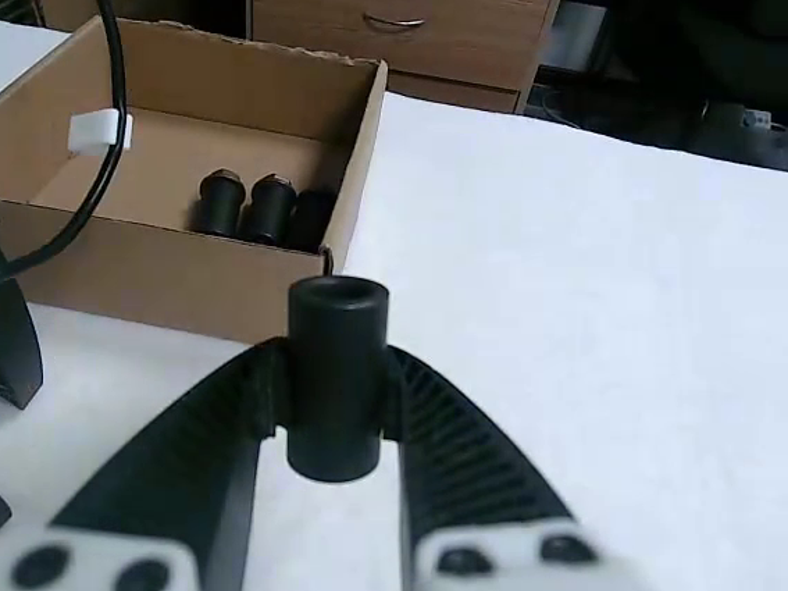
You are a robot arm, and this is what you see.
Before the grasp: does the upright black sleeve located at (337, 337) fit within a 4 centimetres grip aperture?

Yes.

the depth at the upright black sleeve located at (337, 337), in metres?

~0.119 metres.

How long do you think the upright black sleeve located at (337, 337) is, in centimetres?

~4.2 centimetres.

